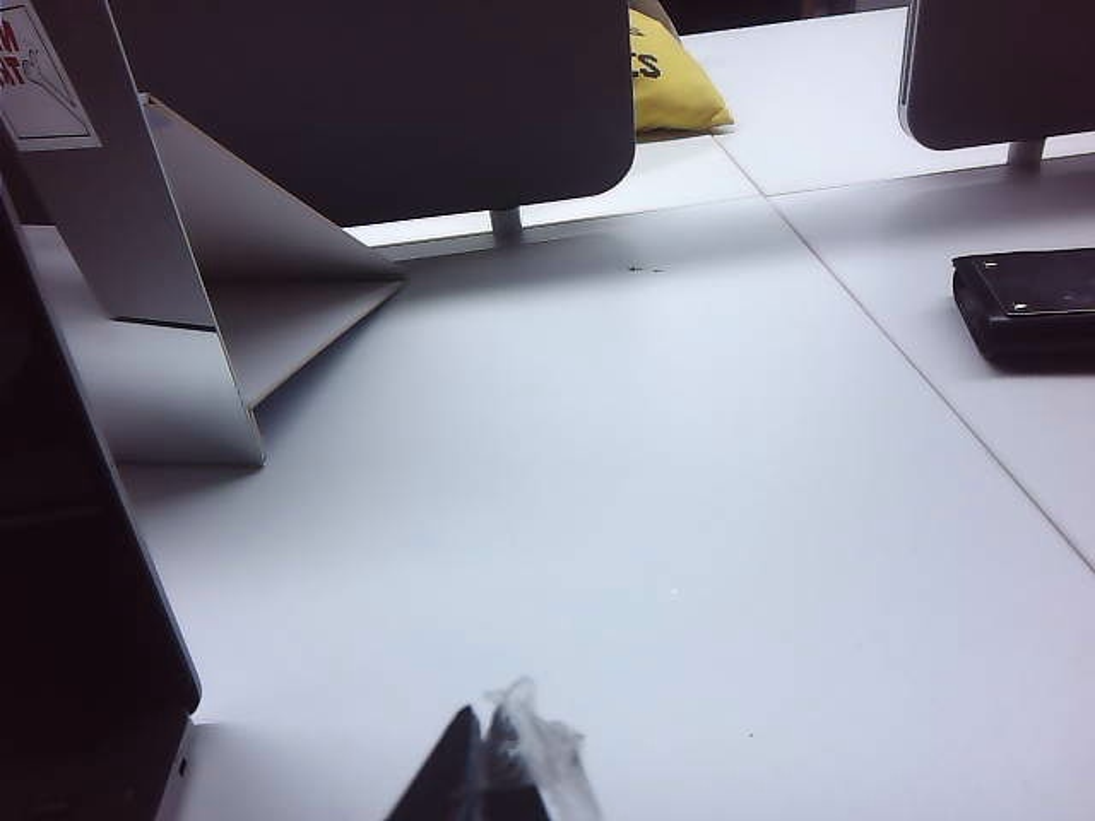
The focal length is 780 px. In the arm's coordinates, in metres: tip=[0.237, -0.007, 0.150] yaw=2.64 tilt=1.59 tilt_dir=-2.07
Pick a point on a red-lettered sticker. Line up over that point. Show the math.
Red-lettered sticker: pixel (35, 79)
Going straight down, the gripper lands: below the image
Gap right in the image ≈ -0.188 m
Gap up in the image ≈ 0.249 m
Image right, in the arm's axes = (cos(yaw), sin(yaw)) = (cos(2.64), sin(2.64)) = (-0.877, 0.481)
Image up, in the arm's axes = (-sin(yaw), cos(yaw)) = (-0.481, -0.877)
Move = gap right × image right + gap up × image up = -0.188 × (-0.877, 0.481) + 0.249 × (-0.481, -0.877) = (0.045, -0.309) m
Goal = tip + move = (0.237, -0.007) + (0.045, -0.309) = (0.282, -0.316) m
Distance to move = √(0.045² + (-0.309)²) = 0.312 m
Lined up before moving (within 0.02 m)? 0.312 ≥ 0.02, so no
